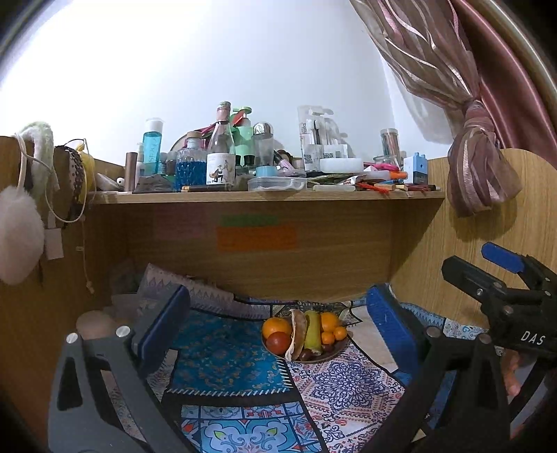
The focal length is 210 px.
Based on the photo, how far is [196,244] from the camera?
523mm

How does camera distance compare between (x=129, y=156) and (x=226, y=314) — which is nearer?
(x=129, y=156)

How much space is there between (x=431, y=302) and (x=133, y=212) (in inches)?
32.39

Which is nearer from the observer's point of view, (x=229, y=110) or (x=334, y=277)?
(x=229, y=110)

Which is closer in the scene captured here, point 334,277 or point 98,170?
point 98,170

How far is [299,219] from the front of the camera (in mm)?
560

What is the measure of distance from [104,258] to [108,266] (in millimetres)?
27

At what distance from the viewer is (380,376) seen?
0.288 m

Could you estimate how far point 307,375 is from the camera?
0.334 m

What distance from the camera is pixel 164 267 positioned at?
1.680ft

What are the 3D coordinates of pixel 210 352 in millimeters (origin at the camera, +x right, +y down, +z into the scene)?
(-144, 274, 385)

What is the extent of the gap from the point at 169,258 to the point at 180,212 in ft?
0.414

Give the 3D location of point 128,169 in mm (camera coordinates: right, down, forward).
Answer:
(-265, -98, 302)

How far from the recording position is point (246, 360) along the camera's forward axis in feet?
1.226

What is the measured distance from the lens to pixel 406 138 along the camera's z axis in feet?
1.805

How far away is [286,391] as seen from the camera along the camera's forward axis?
11.27 inches

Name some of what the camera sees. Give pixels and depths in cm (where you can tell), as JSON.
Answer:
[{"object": "knotted curtain", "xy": [477, 167]}, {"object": "folded cloth", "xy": [194, 292], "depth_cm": 39.6}, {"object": "wooden shelf", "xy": [264, 197], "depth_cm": 32.3}, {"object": "red tomato", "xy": [278, 343], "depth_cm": 37.1}, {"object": "yellow-green banana", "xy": [312, 329], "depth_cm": 41.6}]

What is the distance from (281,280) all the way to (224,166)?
1.162ft
